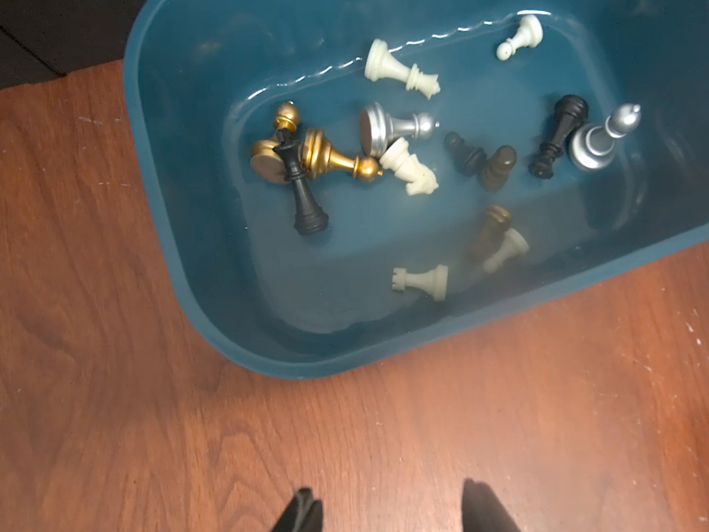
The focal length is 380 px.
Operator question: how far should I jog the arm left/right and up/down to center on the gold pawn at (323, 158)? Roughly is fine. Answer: left 2in, up 2in
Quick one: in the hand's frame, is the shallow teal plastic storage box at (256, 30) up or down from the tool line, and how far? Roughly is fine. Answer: up 4in
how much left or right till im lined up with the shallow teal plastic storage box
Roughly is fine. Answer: left 3in
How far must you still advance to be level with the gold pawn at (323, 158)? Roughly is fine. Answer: 5in
